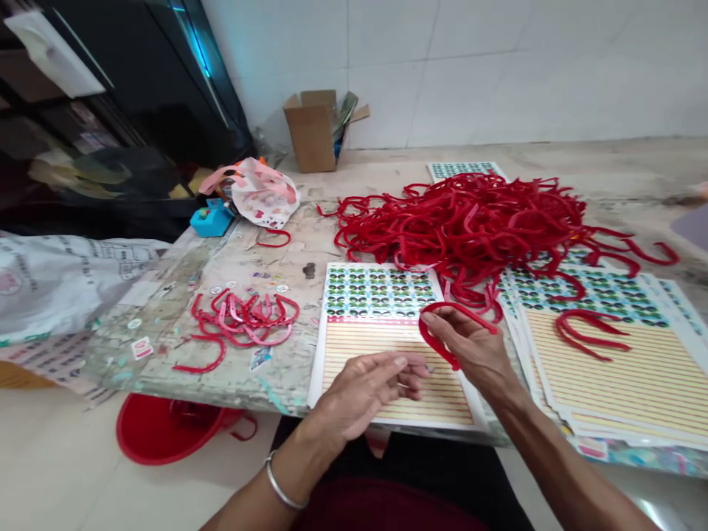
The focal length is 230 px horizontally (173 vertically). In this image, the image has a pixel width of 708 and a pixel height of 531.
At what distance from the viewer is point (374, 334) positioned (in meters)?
0.397

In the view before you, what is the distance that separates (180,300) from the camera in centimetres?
45.1

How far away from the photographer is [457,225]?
47.3 cm

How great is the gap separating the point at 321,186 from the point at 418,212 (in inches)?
18.16

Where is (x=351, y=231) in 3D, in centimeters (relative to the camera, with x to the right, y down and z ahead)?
(-1.2, -11.3, 58.2)

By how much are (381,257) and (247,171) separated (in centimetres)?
48.6

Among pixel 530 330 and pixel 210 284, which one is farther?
pixel 210 284

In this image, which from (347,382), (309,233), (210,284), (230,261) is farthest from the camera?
(309,233)

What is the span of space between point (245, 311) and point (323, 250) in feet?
0.855

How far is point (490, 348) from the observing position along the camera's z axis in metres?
0.270

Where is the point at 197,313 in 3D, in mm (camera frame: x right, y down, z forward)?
(-311, 126, 419)

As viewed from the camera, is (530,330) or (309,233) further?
(309,233)

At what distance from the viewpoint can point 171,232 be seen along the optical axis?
82.6cm

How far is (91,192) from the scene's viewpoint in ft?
2.037

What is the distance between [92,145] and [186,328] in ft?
13.160

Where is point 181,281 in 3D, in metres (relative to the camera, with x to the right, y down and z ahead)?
(-0.403, 0.049, 0.485)

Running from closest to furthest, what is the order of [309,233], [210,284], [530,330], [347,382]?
[347,382], [530,330], [210,284], [309,233]

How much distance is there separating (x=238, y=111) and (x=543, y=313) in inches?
48.77

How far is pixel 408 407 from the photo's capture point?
1.080ft

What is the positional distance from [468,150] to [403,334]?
103.7 centimetres

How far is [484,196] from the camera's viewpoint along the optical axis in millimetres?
564

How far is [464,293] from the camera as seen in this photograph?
46.3cm
